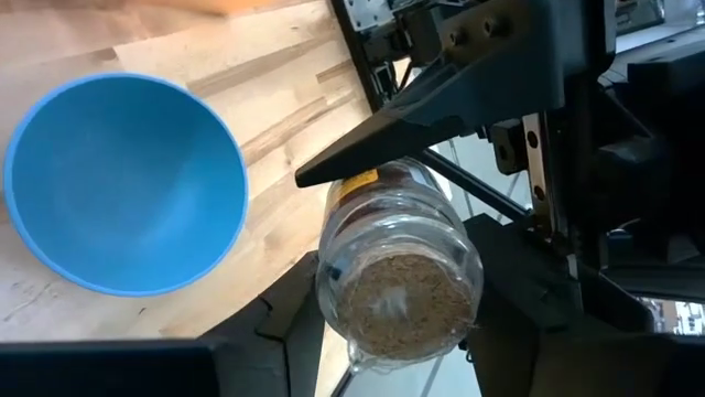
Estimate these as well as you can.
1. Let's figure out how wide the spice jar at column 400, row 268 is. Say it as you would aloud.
Three centimetres.
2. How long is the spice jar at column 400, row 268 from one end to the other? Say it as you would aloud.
Five centimetres.
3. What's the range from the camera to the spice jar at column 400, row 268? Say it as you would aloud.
Seven centimetres.
